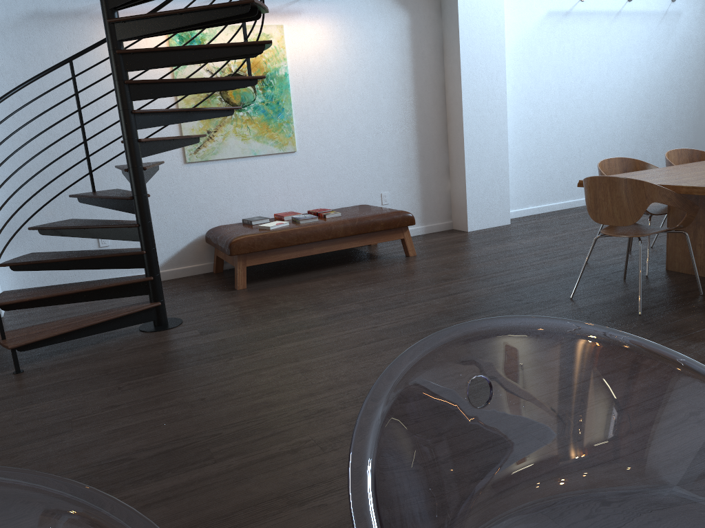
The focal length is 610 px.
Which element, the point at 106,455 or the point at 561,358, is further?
the point at 106,455

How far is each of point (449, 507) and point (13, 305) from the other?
395 cm

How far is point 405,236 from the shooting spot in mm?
5812

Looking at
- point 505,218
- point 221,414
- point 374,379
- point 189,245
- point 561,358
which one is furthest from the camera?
point 505,218

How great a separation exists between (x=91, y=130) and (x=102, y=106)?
9.1 inches

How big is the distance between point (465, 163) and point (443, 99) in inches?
30.4

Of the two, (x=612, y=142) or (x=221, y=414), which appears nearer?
(x=221, y=414)

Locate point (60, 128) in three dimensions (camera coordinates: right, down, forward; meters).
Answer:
(-2.47, -1.14, 5.17)

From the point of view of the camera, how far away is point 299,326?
159 inches

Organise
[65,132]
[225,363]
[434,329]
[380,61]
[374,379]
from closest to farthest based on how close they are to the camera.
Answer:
[374,379]
[225,363]
[434,329]
[65,132]
[380,61]

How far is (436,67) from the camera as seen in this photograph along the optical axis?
6652mm

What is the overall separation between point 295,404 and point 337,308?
1.53 m

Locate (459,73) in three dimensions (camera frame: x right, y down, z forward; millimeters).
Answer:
(1135, -2026, 6475)

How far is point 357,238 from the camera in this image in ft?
18.4

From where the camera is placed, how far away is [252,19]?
394 cm

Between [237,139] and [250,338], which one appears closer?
[250,338]

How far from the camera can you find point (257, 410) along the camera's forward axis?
9.40 feet

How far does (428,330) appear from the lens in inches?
148

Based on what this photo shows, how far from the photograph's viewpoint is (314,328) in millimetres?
3982

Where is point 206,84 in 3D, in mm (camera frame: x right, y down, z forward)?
(-1017, -1251, 4243)

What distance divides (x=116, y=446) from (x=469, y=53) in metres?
5.36

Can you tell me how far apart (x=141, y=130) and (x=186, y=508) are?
13.4 feet

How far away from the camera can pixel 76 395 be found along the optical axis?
3.23 meters
